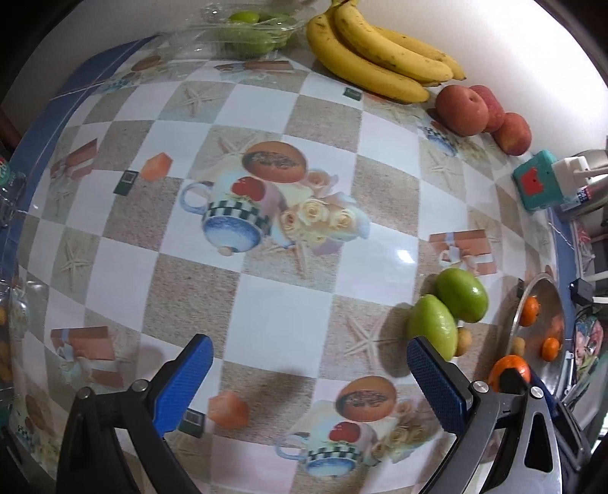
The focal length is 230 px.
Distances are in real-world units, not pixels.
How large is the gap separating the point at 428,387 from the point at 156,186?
0.736ft

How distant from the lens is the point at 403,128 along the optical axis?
20.3cm

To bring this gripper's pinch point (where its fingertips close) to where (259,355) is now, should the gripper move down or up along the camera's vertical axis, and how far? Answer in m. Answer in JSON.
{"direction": "down", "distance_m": 0.025}

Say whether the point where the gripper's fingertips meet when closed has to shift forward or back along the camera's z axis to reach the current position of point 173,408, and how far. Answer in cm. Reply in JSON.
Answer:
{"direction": "back", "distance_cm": 6.7}

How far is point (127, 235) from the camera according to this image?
144mm

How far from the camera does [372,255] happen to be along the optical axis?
0.174 meters

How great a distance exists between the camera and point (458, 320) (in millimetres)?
180

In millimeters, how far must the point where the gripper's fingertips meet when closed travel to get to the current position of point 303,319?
28

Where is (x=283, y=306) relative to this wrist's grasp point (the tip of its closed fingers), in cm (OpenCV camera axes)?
(-1.7, -0.8, 2.7)

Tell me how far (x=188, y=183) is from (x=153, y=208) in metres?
0.035

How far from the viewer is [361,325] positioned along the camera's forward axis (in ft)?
0.539

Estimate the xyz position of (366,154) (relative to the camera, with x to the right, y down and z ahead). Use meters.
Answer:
(0.053, -0.101, 0.188)

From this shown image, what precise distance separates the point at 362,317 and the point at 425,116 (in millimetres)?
257

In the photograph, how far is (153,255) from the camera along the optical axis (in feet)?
0.480

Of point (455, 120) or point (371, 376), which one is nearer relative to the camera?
point (371, 376)

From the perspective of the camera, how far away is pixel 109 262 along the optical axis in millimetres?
137

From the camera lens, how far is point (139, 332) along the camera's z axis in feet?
0.441

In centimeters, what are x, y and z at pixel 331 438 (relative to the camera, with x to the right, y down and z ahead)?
(1.8, 13.2, 14.4)

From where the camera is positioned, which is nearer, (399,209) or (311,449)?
(311,449)

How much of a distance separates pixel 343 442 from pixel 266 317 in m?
0.118

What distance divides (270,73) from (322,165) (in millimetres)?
144

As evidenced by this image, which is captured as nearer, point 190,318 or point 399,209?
point 190,318

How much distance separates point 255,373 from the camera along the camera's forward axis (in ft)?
0.479

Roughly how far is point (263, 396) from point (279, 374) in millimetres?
20

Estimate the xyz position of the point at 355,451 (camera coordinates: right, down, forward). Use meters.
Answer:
(0.039, 0.151, 0.145)
